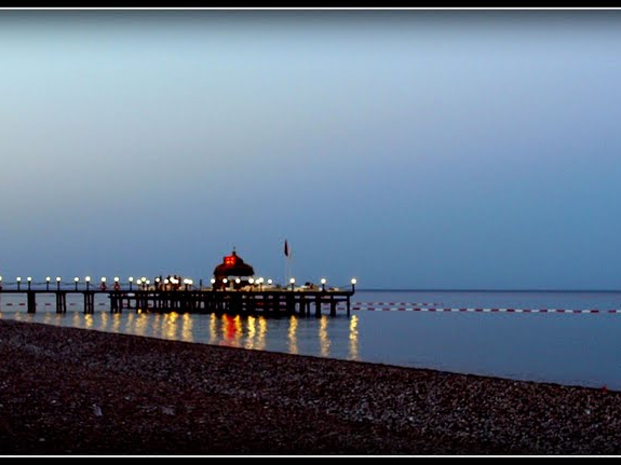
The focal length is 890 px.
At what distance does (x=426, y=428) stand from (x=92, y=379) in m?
5.49

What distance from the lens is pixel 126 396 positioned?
484 inches

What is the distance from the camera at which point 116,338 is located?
2681cm

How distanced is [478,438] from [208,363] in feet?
30.3

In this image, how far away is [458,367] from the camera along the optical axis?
27.2m

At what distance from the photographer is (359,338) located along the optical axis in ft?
131

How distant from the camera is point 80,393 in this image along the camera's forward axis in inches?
475

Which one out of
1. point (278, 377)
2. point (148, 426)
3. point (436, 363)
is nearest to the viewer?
point (148, 426)

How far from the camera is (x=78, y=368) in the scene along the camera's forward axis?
1669 cm

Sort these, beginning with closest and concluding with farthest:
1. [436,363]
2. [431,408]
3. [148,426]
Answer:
[148,426]
[431,408]
[436,363]

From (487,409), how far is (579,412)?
1328mm

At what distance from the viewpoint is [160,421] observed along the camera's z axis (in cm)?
1044

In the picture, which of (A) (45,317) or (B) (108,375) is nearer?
(B) (108,375)

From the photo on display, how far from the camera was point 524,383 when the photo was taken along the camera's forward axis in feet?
52.6

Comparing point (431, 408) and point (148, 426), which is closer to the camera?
point (148, 426)

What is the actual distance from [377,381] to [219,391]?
10.2ft

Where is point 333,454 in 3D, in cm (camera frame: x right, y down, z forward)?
(24, 232, 933)

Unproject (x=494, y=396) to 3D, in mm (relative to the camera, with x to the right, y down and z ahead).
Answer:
(2958, 2645, 14326)

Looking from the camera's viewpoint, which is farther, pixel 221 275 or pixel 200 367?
pixel 221 275

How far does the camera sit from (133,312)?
71.8m

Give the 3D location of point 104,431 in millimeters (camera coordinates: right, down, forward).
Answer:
(-2174, 2096, 9512)

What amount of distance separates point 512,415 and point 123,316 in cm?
5247

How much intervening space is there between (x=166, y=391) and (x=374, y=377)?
4721 mm
